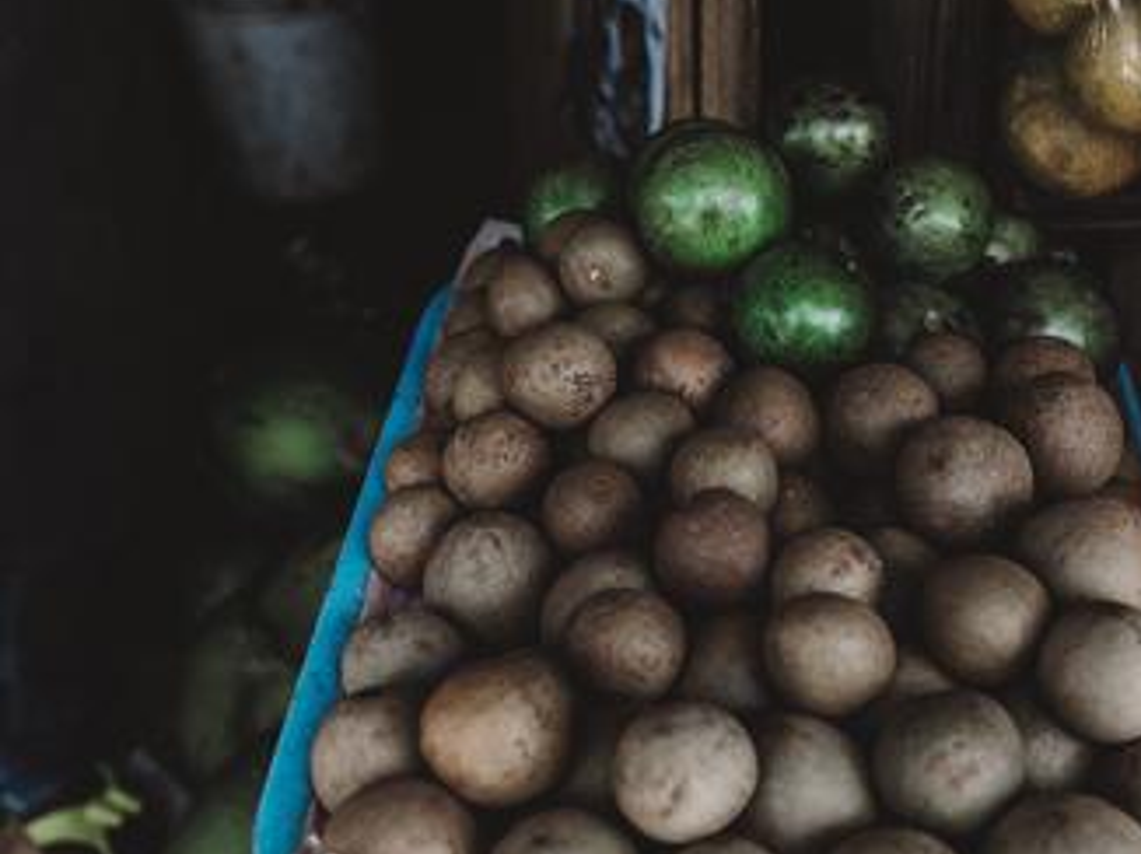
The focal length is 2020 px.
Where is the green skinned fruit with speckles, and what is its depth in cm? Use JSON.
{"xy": [708, 197], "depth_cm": 92.9}
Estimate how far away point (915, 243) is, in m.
0.978
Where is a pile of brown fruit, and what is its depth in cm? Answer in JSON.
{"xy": [768, 656], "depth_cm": 79.3}
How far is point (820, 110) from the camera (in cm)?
100.0
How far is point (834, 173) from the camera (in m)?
1.004
